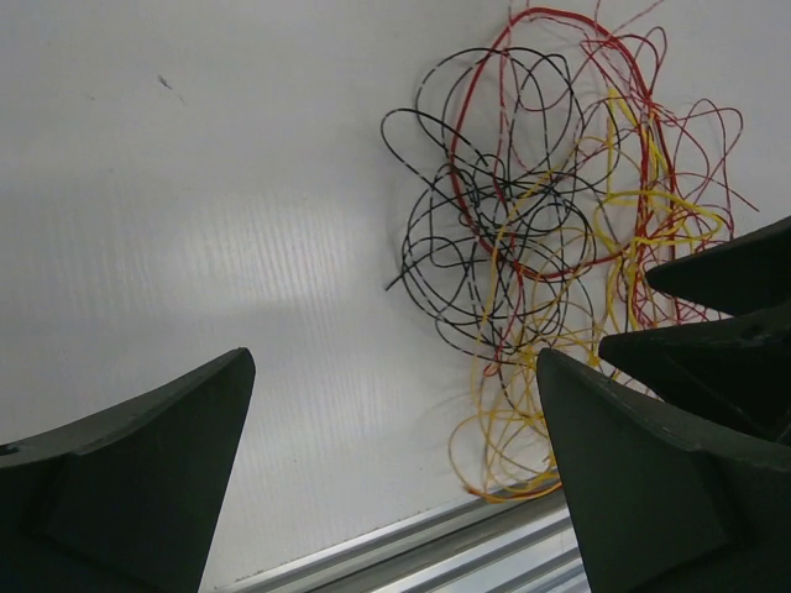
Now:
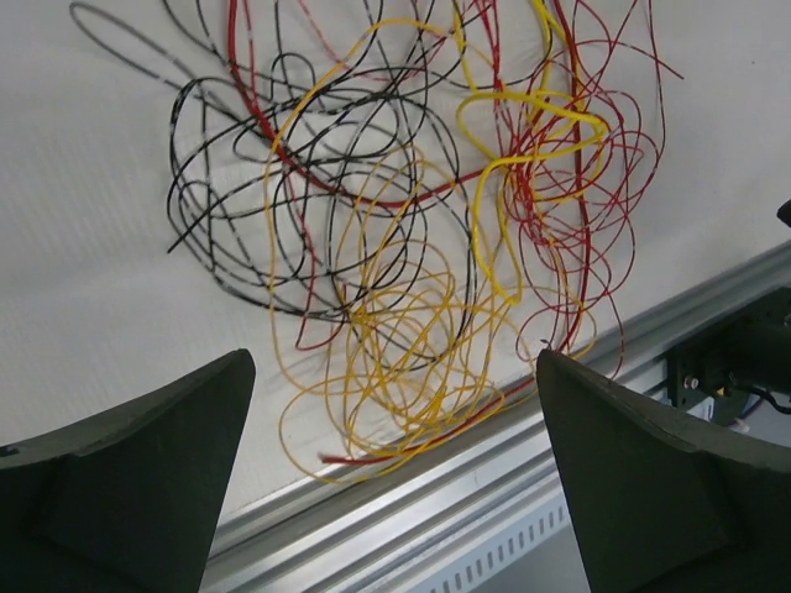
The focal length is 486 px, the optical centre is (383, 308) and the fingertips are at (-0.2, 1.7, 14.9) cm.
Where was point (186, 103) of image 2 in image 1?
[417, 181]
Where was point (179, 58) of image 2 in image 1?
[419, 150]
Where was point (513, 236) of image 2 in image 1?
[619, 313]
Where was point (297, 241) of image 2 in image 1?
[487, 290]
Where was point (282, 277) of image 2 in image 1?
[477, 316]
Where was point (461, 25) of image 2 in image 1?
[607, 148]
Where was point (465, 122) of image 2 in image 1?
[598, 220]
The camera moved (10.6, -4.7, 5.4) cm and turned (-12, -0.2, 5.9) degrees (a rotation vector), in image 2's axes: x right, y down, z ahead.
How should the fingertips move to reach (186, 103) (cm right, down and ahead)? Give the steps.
Match in image 1: (417, 181)
Lens distortion: small
Corrected for the turn = (417, 181) rotated by (12, 0.2, -5.9) degrees = (402, 61)
Shift in x = 402 − 186 = 216 px
Pixels from centre = 402 − 383 = 19 px
Depth = (focal length × move right − pixels from centre × move ahead) ÷ shift = (486 × 10.6 − 19 × 5.4) ÷ 216 = (5151.6 − 102.6) ÷ 216 = 5049 ÷ 216 = 23.4 cm
Right of the camera = (x − centre x) × depth ÷ focal length = (186 − 383) × 23.4 ÷ 486 = -9.5 cm
Down from the camera = (y − centre y) × depth ÷ focal length = (103 − 308) × 23.4 ÷ 486 = -9.9 cm
From the fingertips = (right, down, depth) − fingertips = (-9.5, -9.9, 23.4) − (-0.2, 1.7, 14.9) = (-9.3, -11.6, 8.5) cm
Between the fingers? no
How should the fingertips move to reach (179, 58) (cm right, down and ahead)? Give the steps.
Match in image 1: (419, 150)
Lens distortion: small
Corrected for the turn = (419, 150) rotated by (12, 0.2, -5.9) degrees = (401, 24)
Shift in x = 401 − 179 = 222 px
Pixels from centre = 401 − 383 = 18 px
Depth = (focal length × move right − pixels from centre × move ahead) ÷ shift = (486 × 10.6 − 18 × 5.4) ÷ 222 = (5151.6 − 97.2) ÷ 222 = 5054.4 ÷ 222 = 22.8 cm
Right of the camera = (x − centre x) × depth ÷ focal length = (179 − 383) × 22.8 ÷ 486 = -9.6 cm
Down from the camera = (y − centre y) × depth ÷ focal length = (58 − 308) × 22.8 ÷ 486 = -11.7 cm
From the fingertips = (right, down, depth) − fingertips = (-9.6, -11.7, 22.8) − (-0.2, 1.7, 14.9) = (-9.4, -13.4, 7.9) cm
Between the fingers? no
